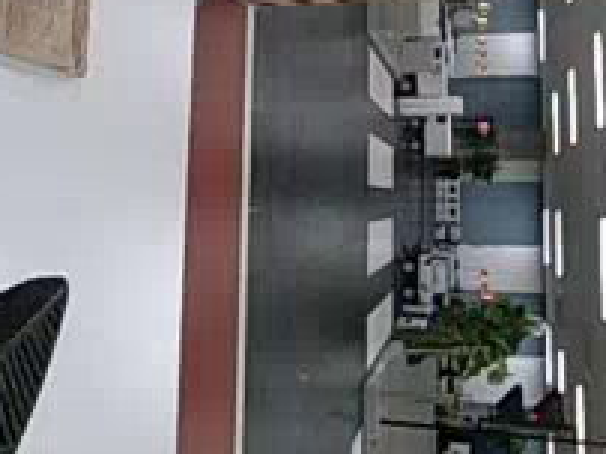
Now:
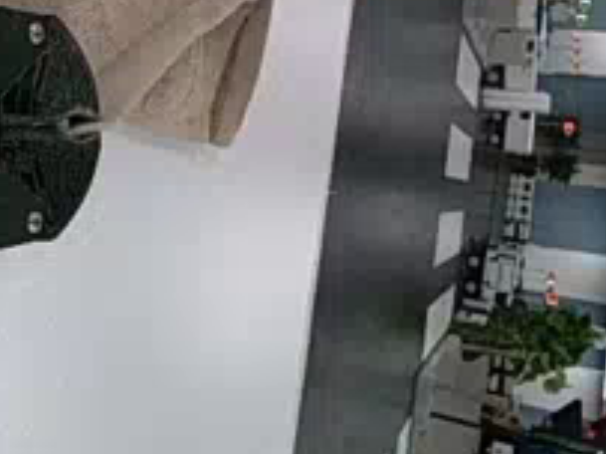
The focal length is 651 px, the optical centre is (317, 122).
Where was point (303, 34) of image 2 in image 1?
[144, 31]
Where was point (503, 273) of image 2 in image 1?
[437, 275]
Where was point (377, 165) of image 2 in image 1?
[298, 181]
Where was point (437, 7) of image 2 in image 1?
[341, 22]
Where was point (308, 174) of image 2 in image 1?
[168, 158]
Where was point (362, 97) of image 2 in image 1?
[274, 115]
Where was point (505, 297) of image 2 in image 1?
[442, 297]
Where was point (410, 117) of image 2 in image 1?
[326, 131]
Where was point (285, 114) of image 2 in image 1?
[133, 102]
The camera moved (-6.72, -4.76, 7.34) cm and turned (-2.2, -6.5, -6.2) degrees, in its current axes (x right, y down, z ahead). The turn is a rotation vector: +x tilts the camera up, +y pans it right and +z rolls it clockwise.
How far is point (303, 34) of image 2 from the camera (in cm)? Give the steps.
In image 1: (144, 31)
Lens distortion: small
With the camera's turn undone = (144, 31) rotated by (2.2, 6.5, 6.2) degrees = (232, -6)
Disparity in x = 232 - 303 = -71 px
Pixels from centre = 232 - 317 = -85 px
Depth = (focal length * move right - pixels from centre * move ahead) / disparity = (651 * (-6.72) - (-85) * 7.34) / (-71) = (-4374.72 - (-623.9)) / (-71) = -3750.82 / (-71) = 52.8 cm
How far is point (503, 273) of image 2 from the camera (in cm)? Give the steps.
In image 1: (437, 275)
Lens distortion: small
With the camera's turn undone = (437, 275) rotated by (2.2, 6.5, 6.2) degrees = (497, 269)
Disparity in x = 497 - 503 = -6 px, too small to triangulate
Depth ~ 913.2 cm
